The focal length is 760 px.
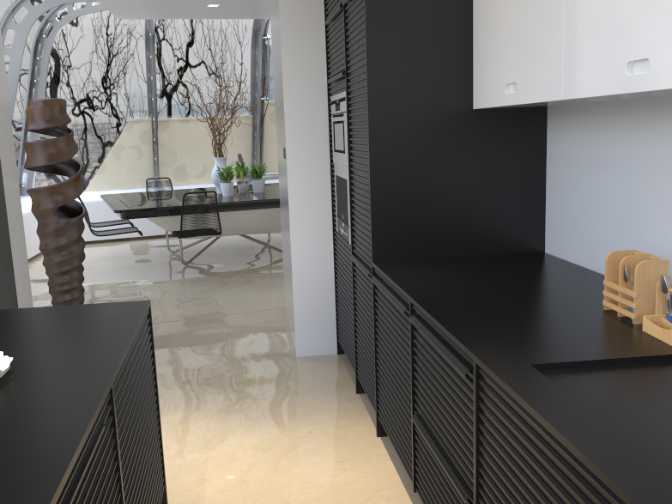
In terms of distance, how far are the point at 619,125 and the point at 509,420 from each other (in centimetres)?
151

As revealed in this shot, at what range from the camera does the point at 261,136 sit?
11.7m

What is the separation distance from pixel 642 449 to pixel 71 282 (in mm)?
5897

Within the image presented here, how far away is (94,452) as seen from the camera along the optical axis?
1694mm

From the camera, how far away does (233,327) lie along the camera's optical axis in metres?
5.82

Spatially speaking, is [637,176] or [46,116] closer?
[637,176]

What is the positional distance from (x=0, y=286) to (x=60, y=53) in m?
5.96

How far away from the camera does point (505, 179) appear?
3.53 metres

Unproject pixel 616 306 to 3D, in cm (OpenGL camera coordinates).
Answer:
(86, -17, -238)

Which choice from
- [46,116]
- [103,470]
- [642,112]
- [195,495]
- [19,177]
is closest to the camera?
[103,470]

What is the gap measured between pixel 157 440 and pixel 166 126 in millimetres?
8897

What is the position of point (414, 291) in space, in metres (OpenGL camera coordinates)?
(0.29, -0.15, -2.85)

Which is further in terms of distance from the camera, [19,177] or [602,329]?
[19,177]

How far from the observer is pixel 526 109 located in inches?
138

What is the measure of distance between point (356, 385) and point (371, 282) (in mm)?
851

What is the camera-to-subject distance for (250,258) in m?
9.07

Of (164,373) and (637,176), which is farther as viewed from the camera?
(164,373)

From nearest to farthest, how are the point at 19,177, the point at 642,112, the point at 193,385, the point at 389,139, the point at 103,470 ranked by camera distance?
the point at 103,470 → the point at 642,112 → the point at 389,139 → the point at 193,385 → the point at 19,177

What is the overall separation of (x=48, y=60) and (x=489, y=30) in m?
8.35

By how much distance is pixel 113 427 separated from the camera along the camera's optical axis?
1.93m

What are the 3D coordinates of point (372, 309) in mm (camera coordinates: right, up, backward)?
(172, -269, -3560)

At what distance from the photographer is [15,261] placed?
18.8 feet

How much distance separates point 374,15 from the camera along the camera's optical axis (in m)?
3.34
